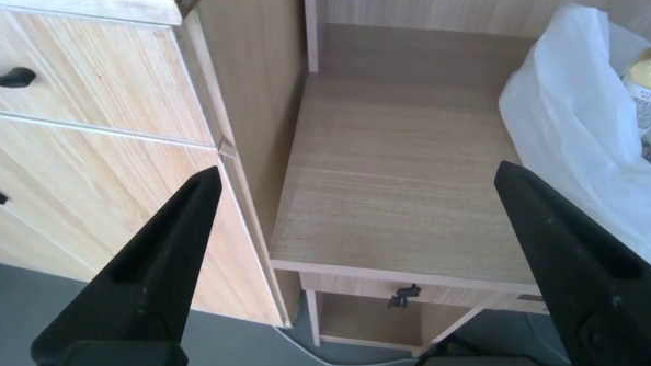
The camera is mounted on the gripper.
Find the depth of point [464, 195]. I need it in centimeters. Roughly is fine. 46
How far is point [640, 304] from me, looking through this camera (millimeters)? 74
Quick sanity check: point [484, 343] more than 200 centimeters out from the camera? No.
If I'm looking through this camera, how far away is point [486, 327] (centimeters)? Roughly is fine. 105
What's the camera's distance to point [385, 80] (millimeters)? 584
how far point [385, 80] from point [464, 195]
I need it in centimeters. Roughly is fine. 23
